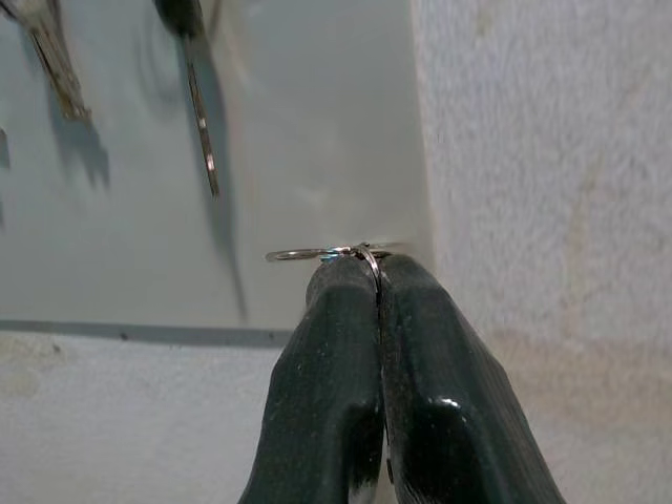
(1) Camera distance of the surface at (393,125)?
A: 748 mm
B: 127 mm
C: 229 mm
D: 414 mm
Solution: B
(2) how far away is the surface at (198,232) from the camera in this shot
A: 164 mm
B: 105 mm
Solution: A
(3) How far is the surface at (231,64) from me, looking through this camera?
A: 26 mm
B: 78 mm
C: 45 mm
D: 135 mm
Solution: D
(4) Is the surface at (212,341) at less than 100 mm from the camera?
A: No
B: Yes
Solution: A
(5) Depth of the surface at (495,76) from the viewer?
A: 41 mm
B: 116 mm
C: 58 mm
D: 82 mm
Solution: B
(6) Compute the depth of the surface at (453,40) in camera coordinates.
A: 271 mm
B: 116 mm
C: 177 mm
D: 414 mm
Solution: B
